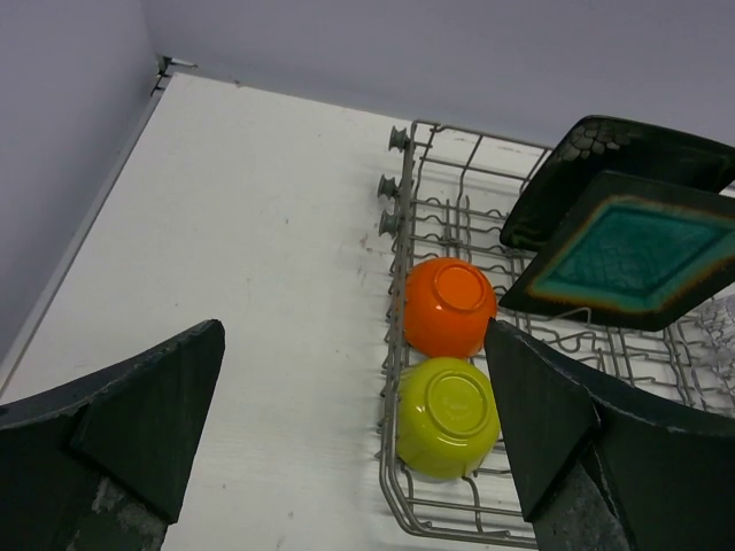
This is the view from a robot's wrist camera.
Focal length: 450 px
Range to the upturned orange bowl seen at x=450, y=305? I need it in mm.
The camera is 437 millimeters from the upturned orange bowl seen at x=450, y=305.
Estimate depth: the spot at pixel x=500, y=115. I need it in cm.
The camera is 67.3 centimeters from the spot at pixel x=500, y=115.
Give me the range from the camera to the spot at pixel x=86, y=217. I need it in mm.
It's roughly 508 millimeters from the lens.
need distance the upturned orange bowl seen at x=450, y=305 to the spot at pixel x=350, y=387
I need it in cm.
It's about 12.7 centimeters.
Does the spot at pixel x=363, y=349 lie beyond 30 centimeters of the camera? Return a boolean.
true
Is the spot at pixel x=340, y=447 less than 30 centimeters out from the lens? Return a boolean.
false
